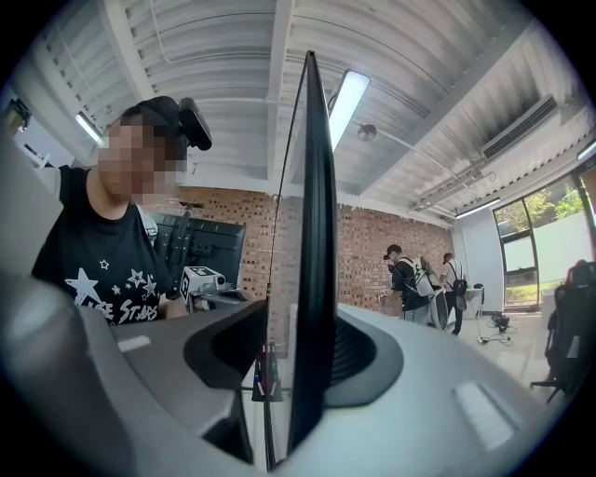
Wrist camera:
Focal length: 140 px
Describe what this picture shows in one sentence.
A fisheye view of a bright indoor workspace shows a person in a black star-print T-shirt on the left, a dark upright panel in the middle, and a few people standing near a brick wall in the background.
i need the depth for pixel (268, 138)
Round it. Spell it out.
Four feet
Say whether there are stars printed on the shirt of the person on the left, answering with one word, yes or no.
Yes
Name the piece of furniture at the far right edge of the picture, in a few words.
A black office chair
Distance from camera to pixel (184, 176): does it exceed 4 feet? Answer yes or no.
Yes
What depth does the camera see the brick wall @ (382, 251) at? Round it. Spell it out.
Seven feet
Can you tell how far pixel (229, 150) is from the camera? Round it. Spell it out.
Five feet
